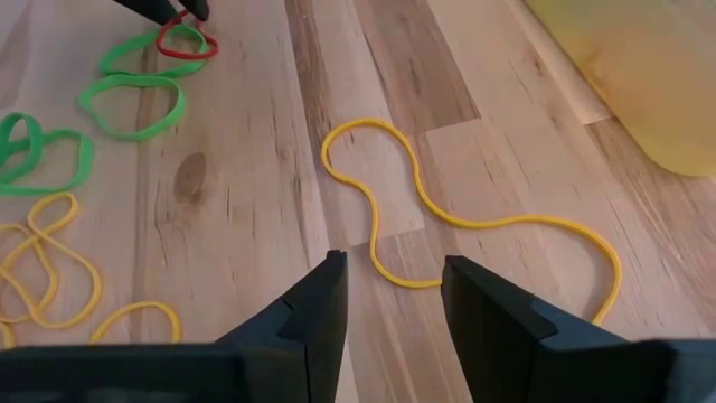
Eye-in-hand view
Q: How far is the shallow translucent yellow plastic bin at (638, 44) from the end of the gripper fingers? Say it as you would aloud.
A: Seven inches
